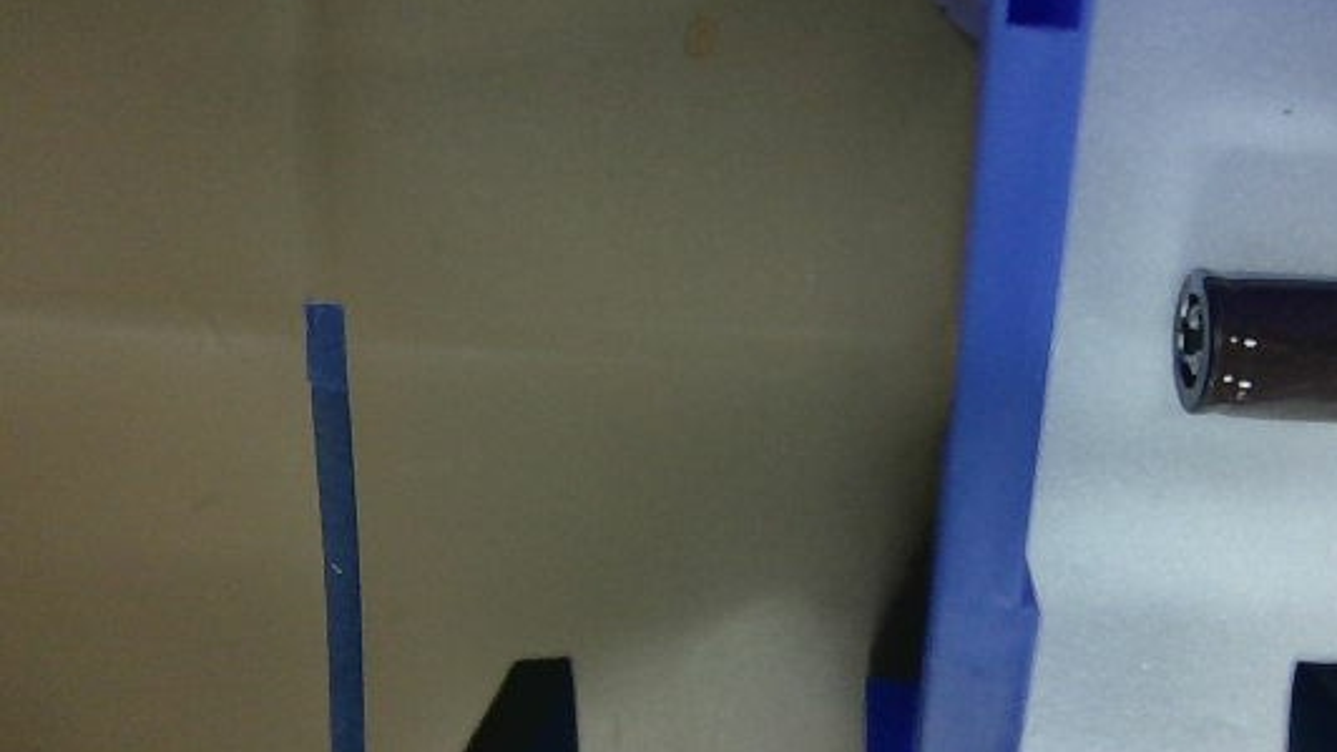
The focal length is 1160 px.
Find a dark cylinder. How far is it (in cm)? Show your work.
Position in the image: (1265, 345)
Opposite edges: (1307, 417), (1315, 279)
Apparent size = sqrt((1315 - 1307)^2 + (417 - 279)^2) = 138 px
Physical size: about 2.8 cm
Depth = focal length * physical size / apparent size = 1160 * 2.8 / 138 = 23.5 cm
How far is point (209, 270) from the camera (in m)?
0.268
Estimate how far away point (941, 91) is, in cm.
25.0
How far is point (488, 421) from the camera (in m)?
0.274
